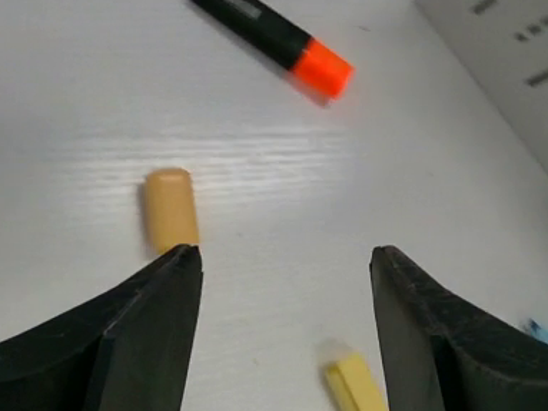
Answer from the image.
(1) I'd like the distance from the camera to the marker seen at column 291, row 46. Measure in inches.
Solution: approx. 12.9 in
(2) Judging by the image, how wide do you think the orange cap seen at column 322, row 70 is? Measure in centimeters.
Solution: approx. 3.2 cm
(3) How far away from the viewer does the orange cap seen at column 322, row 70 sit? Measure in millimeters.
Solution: approx. 335 mm
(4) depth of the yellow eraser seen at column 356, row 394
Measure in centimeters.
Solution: approx. 29.9 cm
